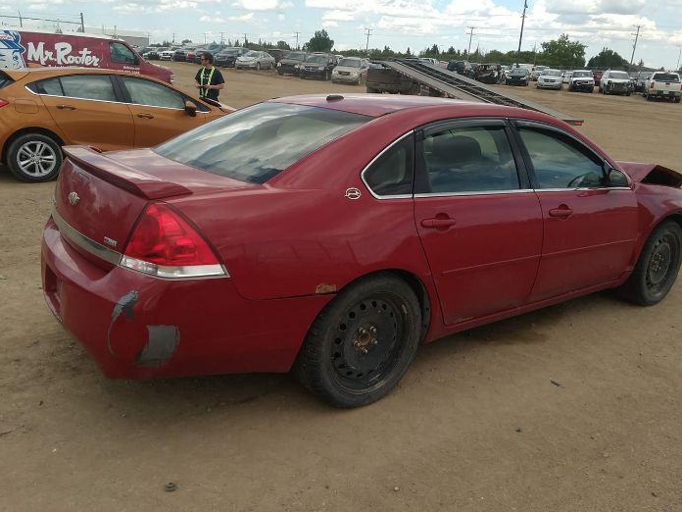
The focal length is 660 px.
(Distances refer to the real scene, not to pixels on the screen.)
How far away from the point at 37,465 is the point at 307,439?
1175 mm

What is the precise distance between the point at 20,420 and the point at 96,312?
0.77m

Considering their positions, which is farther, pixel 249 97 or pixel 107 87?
pixel 249 97

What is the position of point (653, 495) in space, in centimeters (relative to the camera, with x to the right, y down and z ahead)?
(137, 105, 287)

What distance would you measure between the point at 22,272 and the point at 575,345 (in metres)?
4.13

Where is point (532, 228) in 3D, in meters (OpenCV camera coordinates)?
(1.15, -0.17, 3.95)

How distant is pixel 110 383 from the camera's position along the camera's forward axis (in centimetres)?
359

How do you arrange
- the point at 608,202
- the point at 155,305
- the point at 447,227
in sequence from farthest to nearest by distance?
the point at 608,202 > the point at 447,227 > the point at 155,305

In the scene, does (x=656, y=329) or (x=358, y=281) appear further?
(x=656, y=329)

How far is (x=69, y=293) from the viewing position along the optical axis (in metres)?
3.10

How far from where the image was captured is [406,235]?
3350mm

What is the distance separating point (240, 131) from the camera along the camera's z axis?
389 cm

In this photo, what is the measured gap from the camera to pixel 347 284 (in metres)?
3.19

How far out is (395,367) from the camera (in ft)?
11.7

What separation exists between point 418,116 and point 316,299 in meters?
1.25

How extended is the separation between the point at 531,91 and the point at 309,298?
41.1m

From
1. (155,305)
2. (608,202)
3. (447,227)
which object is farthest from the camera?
(608,202)

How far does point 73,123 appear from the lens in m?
8.36

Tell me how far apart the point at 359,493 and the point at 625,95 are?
4354cm

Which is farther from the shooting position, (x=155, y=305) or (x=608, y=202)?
(x=608, y=202)

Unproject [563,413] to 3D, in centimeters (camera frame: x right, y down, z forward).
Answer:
(120, 84, 352)

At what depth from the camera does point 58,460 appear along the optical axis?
293 centimetres

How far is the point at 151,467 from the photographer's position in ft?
9.56
